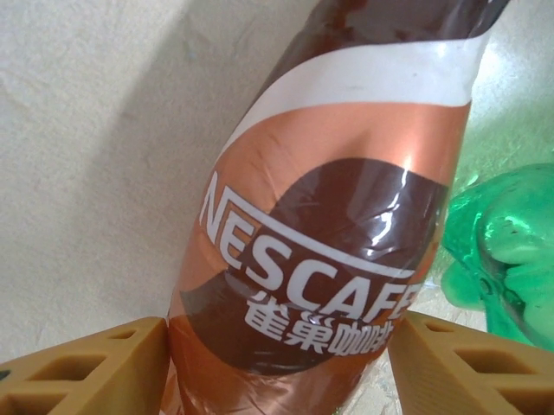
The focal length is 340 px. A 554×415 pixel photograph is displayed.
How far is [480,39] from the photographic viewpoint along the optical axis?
60 millimetres

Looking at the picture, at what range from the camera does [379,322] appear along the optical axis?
0.225 ft

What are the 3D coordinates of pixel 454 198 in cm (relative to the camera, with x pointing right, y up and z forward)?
(6.5, 0.3, 12.1)

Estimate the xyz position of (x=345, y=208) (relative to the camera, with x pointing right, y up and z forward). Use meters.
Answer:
(0.013, -0.001, 0.060)

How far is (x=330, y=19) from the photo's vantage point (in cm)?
6.4

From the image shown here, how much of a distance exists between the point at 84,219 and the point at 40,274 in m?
0.026

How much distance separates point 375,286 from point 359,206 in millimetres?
16

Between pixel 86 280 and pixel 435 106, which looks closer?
pixel 435 106

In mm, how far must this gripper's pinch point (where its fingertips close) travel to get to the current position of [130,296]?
58

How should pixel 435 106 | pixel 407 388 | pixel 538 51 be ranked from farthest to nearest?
pixel 538 51
pixel 407 388
pixel 435 106

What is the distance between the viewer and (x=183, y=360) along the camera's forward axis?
8.0cm

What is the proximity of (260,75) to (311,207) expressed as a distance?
0.054m

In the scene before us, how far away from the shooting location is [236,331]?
0.070m

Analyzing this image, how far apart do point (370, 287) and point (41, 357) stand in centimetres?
6.8

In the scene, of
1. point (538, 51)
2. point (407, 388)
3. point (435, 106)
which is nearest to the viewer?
point (435, 106)

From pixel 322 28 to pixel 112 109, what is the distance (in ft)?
0.210

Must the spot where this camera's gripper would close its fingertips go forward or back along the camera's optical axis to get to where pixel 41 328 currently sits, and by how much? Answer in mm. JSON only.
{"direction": "forward", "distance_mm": 25}

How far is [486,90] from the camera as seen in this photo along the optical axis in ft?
0.362

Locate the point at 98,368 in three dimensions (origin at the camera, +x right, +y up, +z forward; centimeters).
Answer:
(-3.4, -3.2, 6.5)

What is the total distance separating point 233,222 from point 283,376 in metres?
0.035

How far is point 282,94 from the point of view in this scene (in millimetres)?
66

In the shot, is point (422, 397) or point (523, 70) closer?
point (422, 397)

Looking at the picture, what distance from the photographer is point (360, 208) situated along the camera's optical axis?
6.0 centimetres

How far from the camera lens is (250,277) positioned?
66mm

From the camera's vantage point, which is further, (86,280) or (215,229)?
(86,280)

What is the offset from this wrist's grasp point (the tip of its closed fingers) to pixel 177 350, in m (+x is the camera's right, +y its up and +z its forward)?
(-0.024, -0.001, -0.012)

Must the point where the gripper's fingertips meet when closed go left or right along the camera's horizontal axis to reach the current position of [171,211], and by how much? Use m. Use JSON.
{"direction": "left", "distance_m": 0.034}
